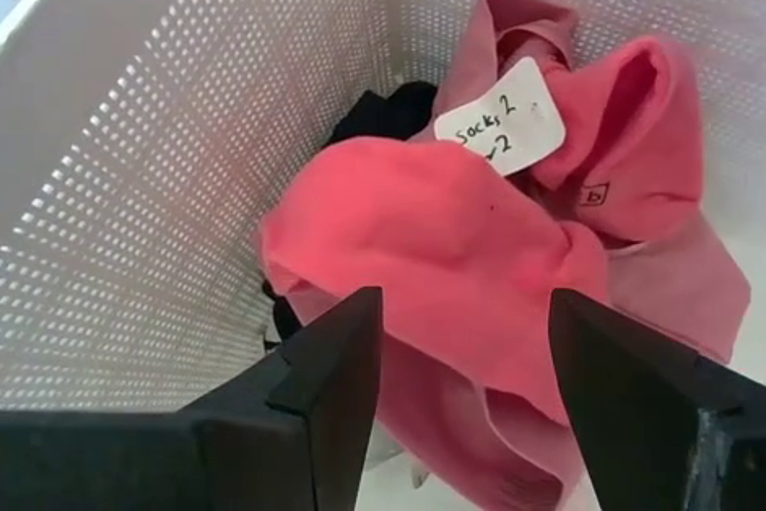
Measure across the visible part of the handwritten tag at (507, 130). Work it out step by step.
True span ≈ 3.3 cm
Edge pixels: (482, 94), (531, 165)
Span in pixels = √((531 - 482)² + (165 - 94)²) = 86 px
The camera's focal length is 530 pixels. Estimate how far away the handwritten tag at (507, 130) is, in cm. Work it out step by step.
Depth = focal length · true span / span in pixels = 530 · 3.3 / 86 = 20.3 cm
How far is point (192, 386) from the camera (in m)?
0.230
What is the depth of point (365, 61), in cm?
25.9
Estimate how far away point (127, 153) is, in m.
0.143
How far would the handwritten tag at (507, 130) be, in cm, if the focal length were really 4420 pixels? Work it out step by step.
Depth = focal length · true span / span in pixels = 4420 · 3.3 / 86 = 169.6 cm
